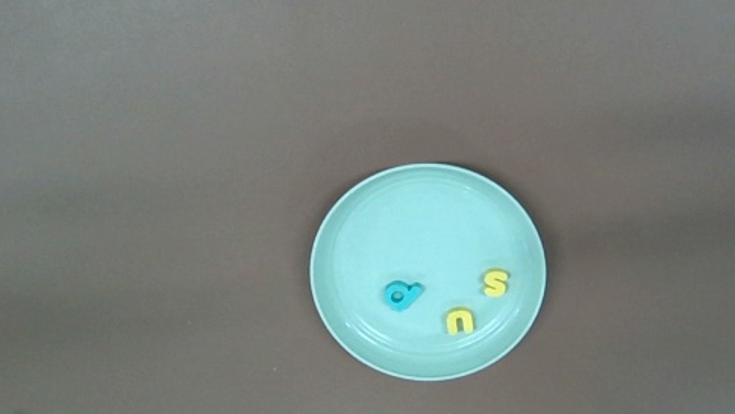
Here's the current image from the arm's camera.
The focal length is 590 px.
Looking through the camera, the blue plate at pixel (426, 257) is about 51.0 centimetres away.
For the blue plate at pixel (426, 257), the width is 19.7 centimetres.
